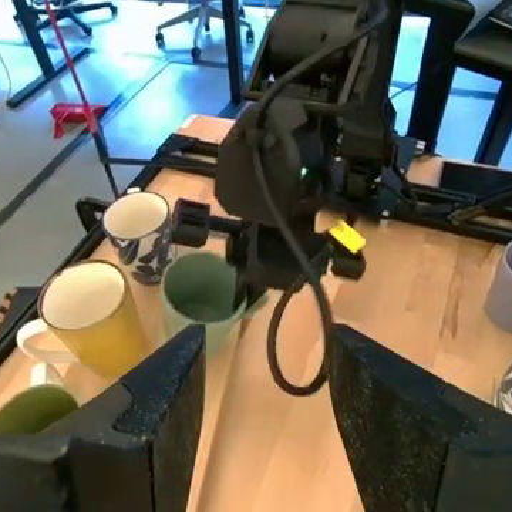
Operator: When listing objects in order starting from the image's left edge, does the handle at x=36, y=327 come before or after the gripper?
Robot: before
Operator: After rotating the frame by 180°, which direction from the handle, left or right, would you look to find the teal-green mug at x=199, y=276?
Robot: left
